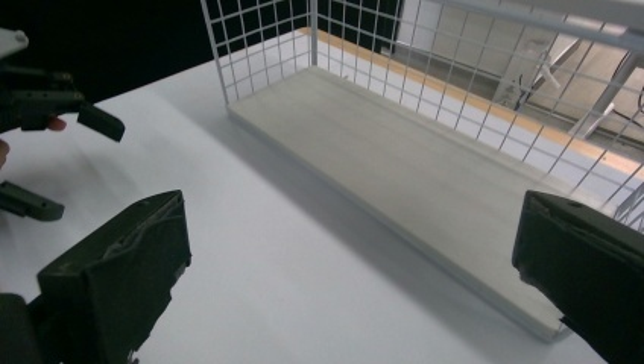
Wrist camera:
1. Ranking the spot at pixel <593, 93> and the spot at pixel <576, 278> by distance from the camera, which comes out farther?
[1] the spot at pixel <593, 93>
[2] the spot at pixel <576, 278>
1
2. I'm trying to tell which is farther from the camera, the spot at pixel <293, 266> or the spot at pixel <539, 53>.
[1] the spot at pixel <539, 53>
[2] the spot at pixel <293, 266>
1
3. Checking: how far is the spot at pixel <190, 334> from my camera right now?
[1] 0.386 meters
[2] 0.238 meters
2
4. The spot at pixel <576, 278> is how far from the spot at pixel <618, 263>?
0.010 meters
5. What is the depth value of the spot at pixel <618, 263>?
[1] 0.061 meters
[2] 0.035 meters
1
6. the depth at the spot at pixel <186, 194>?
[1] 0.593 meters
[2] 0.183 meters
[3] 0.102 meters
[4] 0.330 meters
4
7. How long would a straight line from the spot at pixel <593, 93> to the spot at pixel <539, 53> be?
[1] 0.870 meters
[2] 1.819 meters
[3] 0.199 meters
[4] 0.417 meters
4
